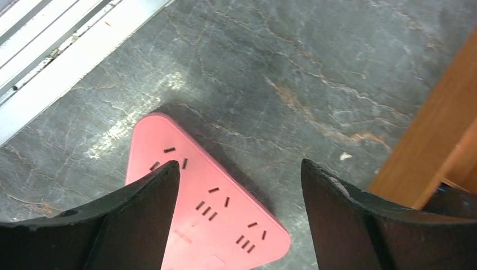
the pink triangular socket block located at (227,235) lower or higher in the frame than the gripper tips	lower
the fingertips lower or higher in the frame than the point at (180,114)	lower
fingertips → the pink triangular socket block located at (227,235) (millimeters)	62
